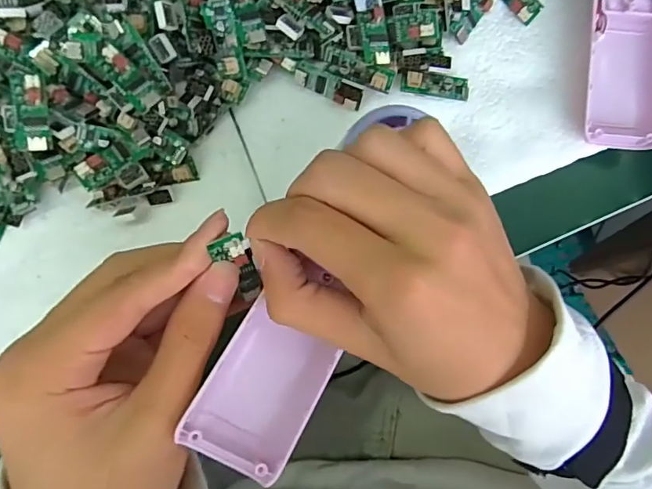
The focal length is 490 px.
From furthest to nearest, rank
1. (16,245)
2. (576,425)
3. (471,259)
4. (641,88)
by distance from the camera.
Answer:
(16,245) → (641,88) → (576,425) → (471,259)

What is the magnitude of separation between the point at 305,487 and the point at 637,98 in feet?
1.07

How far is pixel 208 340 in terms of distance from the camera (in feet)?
0.68

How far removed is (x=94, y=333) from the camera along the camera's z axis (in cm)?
19.0

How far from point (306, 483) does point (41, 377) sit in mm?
227

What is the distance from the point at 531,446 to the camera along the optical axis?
202 millimetres

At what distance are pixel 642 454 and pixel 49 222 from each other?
0.32m

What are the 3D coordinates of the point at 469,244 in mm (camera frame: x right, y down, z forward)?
(51, 0, 166)

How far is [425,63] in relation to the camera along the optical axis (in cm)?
26.2

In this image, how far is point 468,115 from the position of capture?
271 mm

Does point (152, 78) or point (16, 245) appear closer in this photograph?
point (152, 78)

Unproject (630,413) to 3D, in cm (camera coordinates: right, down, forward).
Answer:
(14.2, 7.9, 21.4)

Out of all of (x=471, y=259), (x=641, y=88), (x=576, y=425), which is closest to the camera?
(x=471, y=259)

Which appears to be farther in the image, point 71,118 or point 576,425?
point 71,118

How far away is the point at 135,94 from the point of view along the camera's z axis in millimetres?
252

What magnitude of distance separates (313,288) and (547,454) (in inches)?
4.86

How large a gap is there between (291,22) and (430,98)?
0.282 ft

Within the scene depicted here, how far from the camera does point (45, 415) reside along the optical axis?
0.19m

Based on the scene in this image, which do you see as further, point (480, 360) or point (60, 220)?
point (60, 220)

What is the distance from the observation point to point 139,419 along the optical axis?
0.640ft

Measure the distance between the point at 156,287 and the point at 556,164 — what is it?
216 millimetres

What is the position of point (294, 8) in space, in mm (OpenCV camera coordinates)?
(-15, -123, 253)

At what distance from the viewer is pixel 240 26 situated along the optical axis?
258 mm
